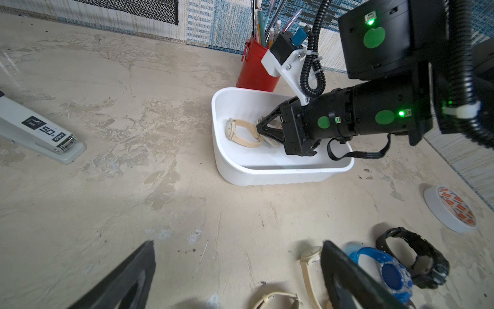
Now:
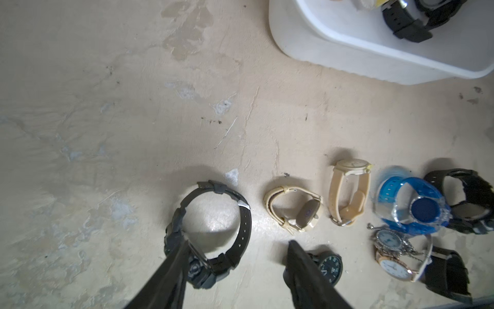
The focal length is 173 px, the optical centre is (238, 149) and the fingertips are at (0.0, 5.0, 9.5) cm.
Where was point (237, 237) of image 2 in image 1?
out of view
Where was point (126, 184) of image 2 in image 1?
out of view
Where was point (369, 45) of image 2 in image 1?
[276, 171]
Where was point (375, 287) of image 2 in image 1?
out of view
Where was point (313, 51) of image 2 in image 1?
[249, 180]
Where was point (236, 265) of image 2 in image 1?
out of view
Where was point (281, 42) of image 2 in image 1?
[228, 179]
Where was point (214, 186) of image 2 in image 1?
out of view
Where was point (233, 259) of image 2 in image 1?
out of view
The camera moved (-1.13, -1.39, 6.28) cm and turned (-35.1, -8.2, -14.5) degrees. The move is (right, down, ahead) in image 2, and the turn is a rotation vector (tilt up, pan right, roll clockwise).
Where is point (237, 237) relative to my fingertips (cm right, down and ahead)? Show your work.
In image 1: out of view, so can't triangulate
Estimated depth ≈ 17.4 cm
Right of the camera ≈ -0.1 cm
Down from the camera ≈ 8.2 cm
Offset = (right, down, depth) − fingertips = (-0.1, 8.2, 17.4) − (0.0, 5.0, 9.5) = (-0.1, 3.2, 7.9) cm
Would closing now pinch that exact spot? no
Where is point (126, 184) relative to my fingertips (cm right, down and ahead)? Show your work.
In image 1: out of view, so can't triangulate
Estimated depth ≈ 16.1 cm
Right of the camera ≈ -10.5 cm
Down from the camera ≈ 3.0 cm
Offset = (right, down, depth) − fingertips = (-10.5, 3.0, 16.1) − (0.0, 5.0, 9.5) = (-10.5, -2.0, 6.6) cm
Would closing now pinch that exact spot? no
